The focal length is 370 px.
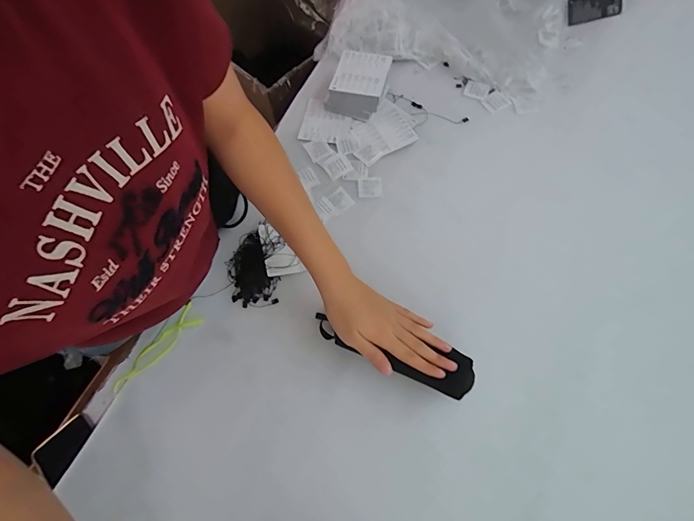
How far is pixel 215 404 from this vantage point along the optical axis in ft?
1.793

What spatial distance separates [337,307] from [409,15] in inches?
23.27

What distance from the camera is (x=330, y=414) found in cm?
59.1

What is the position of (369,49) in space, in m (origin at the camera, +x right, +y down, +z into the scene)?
(0.041, -0.390, 0.692)

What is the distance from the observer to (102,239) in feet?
0.841

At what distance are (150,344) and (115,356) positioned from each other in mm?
57

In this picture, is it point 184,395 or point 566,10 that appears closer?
point 184,395

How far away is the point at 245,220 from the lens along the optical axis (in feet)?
1.936

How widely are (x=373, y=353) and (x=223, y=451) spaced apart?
27.2 centimetres

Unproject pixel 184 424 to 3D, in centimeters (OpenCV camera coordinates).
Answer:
(-22.6, 22.8, 52.0)

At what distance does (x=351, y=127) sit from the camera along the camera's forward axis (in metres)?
0.673

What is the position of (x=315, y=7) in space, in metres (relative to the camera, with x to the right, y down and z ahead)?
(-0.104, -0.837, 1.238)

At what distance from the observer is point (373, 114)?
2.193ft

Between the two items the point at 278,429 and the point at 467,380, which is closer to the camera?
the point at 467,380

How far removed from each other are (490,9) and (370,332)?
678mm

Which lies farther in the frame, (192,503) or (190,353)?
(190,353)

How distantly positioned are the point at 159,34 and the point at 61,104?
8.2 cm

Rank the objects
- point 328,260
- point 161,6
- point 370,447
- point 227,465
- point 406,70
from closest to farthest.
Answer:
point 161,6, point 328,260, point 227,465, point 370,447, point 406,70

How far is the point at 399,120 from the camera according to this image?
0.675 meters

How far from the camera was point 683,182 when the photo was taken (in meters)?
0.936

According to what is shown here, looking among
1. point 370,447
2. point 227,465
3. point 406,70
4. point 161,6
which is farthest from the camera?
point 406,70

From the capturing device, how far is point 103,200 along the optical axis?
253mm

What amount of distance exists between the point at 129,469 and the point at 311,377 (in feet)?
0.869
